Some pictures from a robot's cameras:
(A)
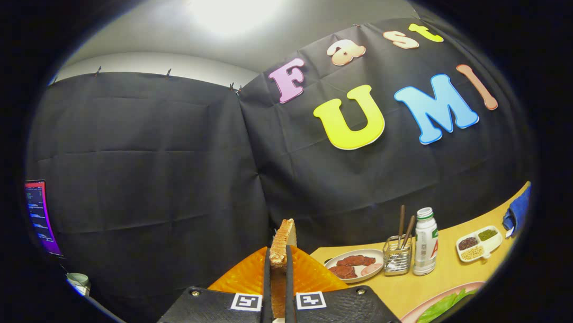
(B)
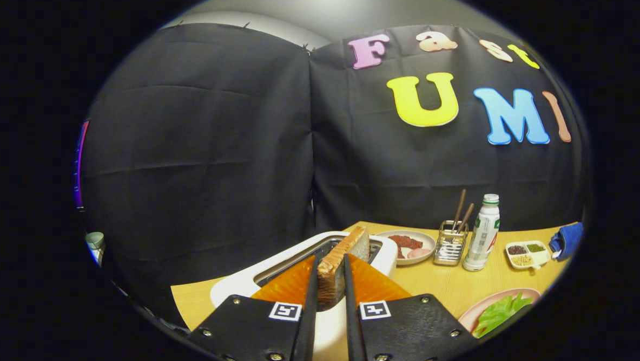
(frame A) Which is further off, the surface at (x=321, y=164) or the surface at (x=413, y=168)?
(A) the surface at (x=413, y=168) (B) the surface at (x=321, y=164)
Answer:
(B) the surface at (x=321, y=164)
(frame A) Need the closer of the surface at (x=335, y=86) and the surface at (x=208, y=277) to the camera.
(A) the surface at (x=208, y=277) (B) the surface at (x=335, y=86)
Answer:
(A) the surface at (x=208, y=277)
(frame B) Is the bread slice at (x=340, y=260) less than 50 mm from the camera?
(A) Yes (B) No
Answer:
(B) No
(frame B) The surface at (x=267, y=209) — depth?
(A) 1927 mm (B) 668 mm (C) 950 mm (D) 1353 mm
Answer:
(B) 668 mm
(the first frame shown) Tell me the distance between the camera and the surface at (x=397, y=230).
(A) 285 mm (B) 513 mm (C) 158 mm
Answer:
(B) 513 mm
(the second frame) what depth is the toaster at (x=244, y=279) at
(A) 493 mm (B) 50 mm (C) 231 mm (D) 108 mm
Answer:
(D) 108 mm
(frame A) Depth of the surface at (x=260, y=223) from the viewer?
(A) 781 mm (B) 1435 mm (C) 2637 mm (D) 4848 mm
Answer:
(A) 781 mm
